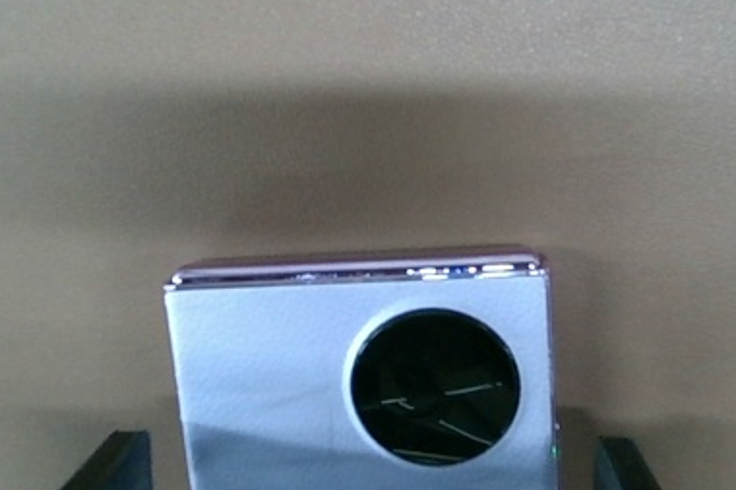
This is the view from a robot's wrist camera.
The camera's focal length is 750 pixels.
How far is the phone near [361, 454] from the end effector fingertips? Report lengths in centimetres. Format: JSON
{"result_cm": 2.1}
